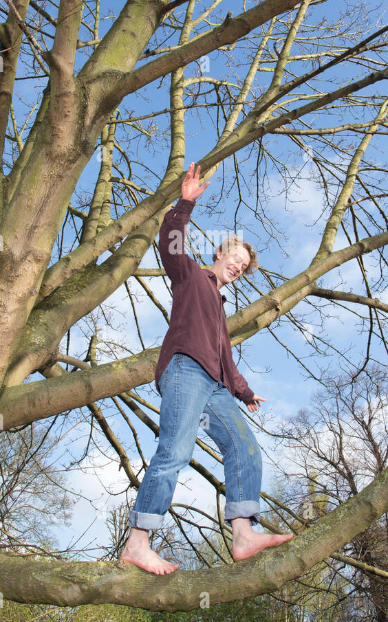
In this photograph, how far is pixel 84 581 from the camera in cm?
223

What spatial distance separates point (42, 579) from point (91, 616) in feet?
39.8

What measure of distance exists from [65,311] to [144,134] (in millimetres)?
3219

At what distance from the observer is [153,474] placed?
2365mm

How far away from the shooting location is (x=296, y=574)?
2129 mm

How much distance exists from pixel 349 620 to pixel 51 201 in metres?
14.9

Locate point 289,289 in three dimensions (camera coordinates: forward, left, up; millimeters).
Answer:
(3968, -617, 145)

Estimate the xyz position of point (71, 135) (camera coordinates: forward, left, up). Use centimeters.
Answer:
(313, 63, 90)

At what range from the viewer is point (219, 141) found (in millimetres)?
4117

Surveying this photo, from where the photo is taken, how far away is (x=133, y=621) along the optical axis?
19.0 m

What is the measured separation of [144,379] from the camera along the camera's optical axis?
3.55 metres

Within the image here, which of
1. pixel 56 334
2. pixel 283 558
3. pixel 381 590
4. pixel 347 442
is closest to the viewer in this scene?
pixel 283 558

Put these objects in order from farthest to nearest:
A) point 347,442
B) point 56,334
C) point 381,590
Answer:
point 347,442 → point 381,590 → point 56,334

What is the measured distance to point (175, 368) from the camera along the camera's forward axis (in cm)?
253

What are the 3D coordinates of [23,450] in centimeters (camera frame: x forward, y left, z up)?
(613, 166, -135)

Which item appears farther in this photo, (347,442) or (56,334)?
(347,442)

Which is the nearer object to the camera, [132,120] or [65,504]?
[132,120]

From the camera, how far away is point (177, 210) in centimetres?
254

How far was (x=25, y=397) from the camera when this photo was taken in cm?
317

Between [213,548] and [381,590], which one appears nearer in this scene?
[213,548]

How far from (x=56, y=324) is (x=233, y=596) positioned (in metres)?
1.92

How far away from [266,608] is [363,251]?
19537mm

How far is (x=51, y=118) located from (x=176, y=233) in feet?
3.56
